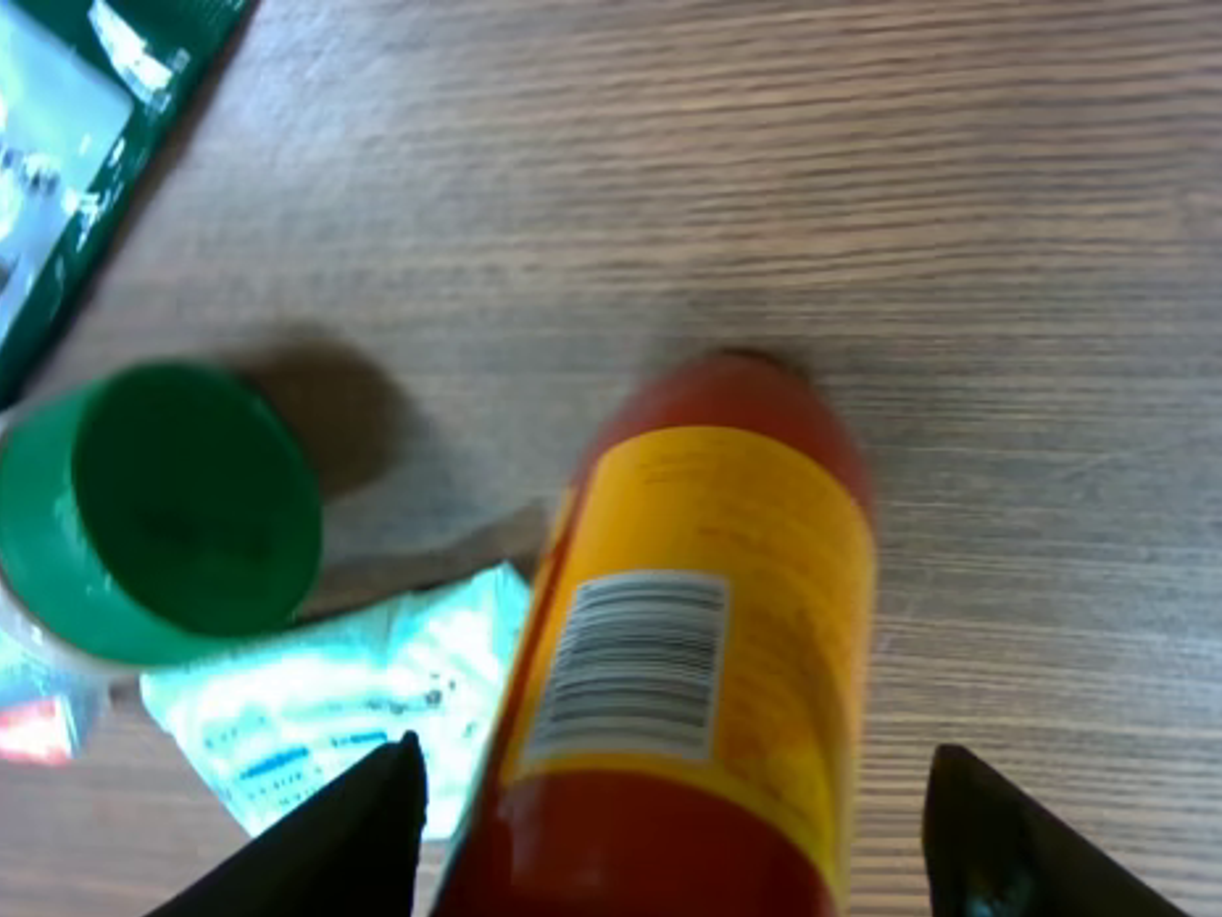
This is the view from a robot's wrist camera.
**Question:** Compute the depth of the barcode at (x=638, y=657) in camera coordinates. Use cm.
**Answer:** 10.5cm.

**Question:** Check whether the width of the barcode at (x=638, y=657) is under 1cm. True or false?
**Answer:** False.

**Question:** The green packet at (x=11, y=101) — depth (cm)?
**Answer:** 17.7cm.

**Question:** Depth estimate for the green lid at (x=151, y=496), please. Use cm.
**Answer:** 17.3cm.

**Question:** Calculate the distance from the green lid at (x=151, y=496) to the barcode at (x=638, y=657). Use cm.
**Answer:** 12.4cm.

